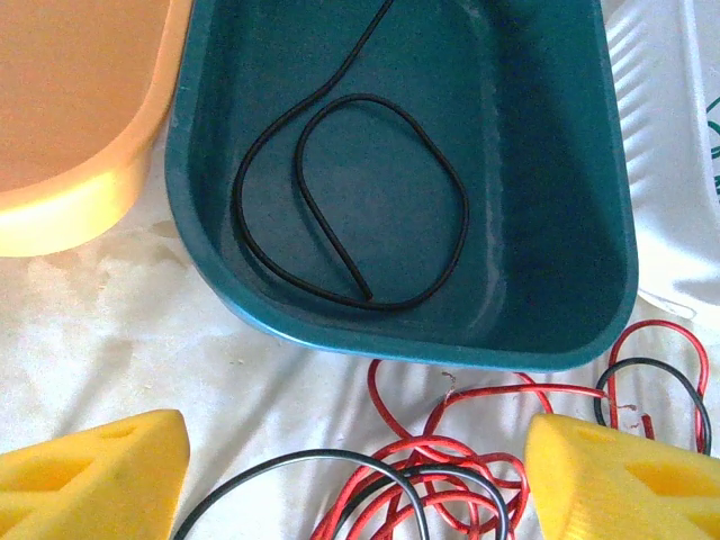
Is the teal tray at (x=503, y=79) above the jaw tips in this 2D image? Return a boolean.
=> True
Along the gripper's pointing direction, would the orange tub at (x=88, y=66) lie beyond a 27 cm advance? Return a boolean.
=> False
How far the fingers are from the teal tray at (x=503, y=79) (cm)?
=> 22.3 cm
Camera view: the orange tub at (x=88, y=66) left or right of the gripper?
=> Left
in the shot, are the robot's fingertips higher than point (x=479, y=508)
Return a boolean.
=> True
